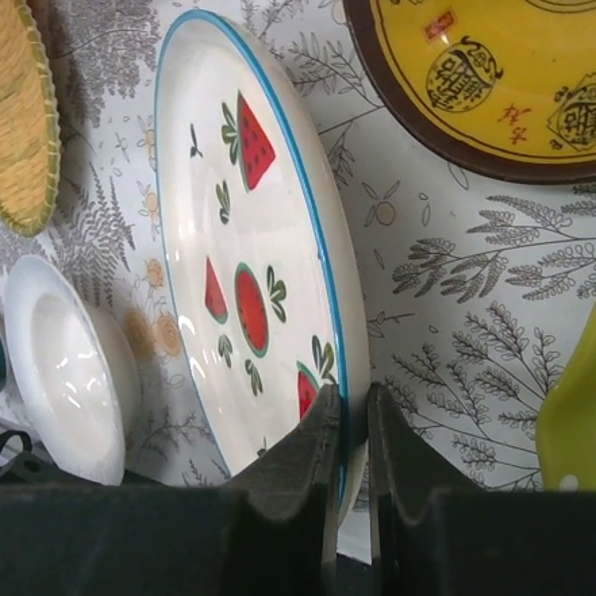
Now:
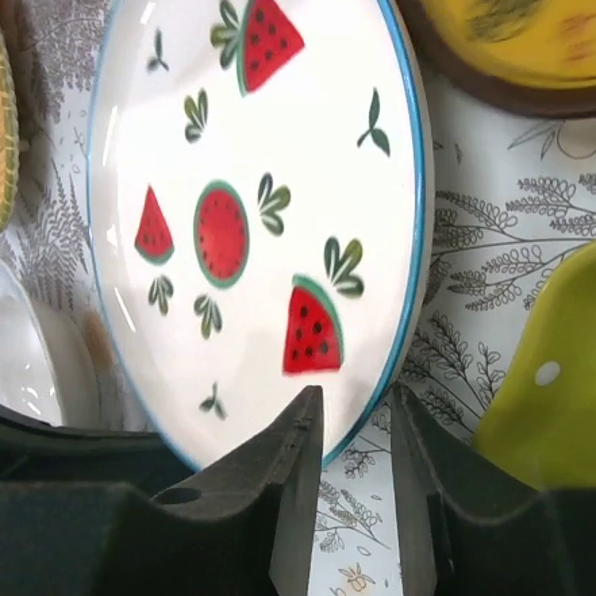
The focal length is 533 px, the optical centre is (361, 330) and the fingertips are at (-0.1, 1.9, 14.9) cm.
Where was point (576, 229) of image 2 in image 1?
out of view
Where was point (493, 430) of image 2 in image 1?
[560, 400]
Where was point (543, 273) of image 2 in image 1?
[595, 267]
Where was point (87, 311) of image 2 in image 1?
[128, 307]
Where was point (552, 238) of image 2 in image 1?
out of view
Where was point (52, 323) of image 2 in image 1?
[98, 322]
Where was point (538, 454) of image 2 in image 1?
out of view
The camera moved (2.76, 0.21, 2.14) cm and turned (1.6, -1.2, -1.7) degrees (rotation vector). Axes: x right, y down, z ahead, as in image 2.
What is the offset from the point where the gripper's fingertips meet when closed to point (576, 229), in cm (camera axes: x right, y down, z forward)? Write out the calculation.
Match in image 1: out of view, so can't triangulate
Depth by eye ≈ 13.1 cm
Right of the camera = (x - centre x) × depth / focal length = (576 - 361) × 13.1 / 533 = 5.3 cm
Down from the camera = (y - centre y) × depth / focal length = (229 - 330) × 13.1 / 533 = -2.5 cm
From the fingertips = (right, down, depth) - fingertips = (5.3, -2.5, 13.1) - (-0.1, 1.9, 14.9) = (5.4, -4.4, -1.8) cm
Between the fingers? no
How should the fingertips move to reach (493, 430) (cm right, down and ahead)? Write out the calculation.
Match in image 1: (560, 400)
Lens distortion: small
Corrected for the turn = (560, 400) rotated by (-1.6, 1.2, 1.7) degrees = (571, 422)
Parallax in x = 571 - 493 = 78 px
Pixels from centre = 571 - 361 = 210 px
Depth = (focal length × move right - pixels from centre × move ahead) / parallax = (533 × 2.76 - 210 × 2.14) / 78 = (1471.08 - 449.4) / 78 = 1021.68 / 78 = 13.1 cm
Right of the camera = (x - centre x) × depth / focal length = (493 - 361) × 13.1 / 533 = 3.2 cm
Down from the camera = (y - centre y) × depth / focal length = (430 - 330) × 13.1 / 533 = 2.5 cm
From the fingertips = (right, down, depth) - fingertips = (3.2, 2.5, 13.1) - (-0.1, 1.9, 14.9) = (3.3, 0.6, -1.8) cm
Between the fingers? maybe
